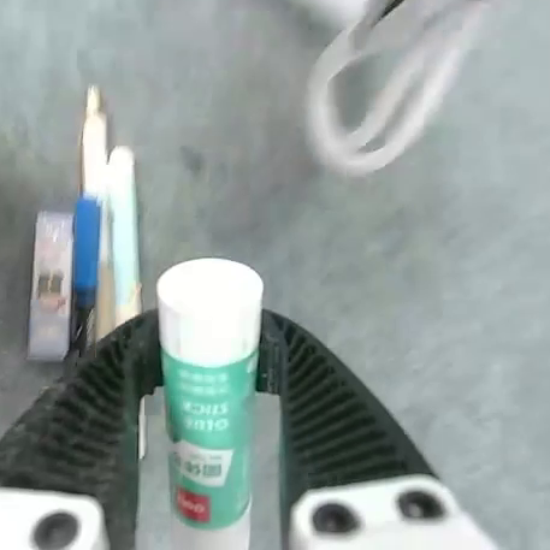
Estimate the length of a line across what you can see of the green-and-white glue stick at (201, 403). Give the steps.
True size ≈ 2.0 cm
Opposite edges: (165, 403), (253, 403)
Apparent size = 253 - 165 = 88 px
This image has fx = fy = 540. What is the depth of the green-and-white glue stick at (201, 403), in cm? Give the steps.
Distance = focal length × true size / apparent size = 540 × 2.0 / 88 = 12.3 cm
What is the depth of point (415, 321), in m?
0.301
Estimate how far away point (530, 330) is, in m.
0.319
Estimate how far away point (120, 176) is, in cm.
26.4
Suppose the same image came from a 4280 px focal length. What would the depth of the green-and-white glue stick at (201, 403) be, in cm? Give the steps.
Distance = focal length × true size / apparent size = 4280 × 2.0 / 88 = 97.3 cm
